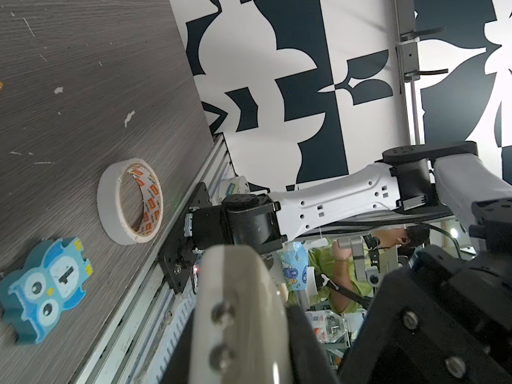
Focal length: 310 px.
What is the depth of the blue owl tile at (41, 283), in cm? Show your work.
Real size ≈ 4.8 cm
Opposite edges: (24, 265), (67, 310)
Size in the image = √((67 - 24)² + (310 - 265)²) = 62 px
Distance = focal length × real size / size in the image = 310 × 4.8 / 62 = 24.0 cm
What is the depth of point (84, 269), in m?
0.274
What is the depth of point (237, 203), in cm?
45.4
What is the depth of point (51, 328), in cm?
23.5
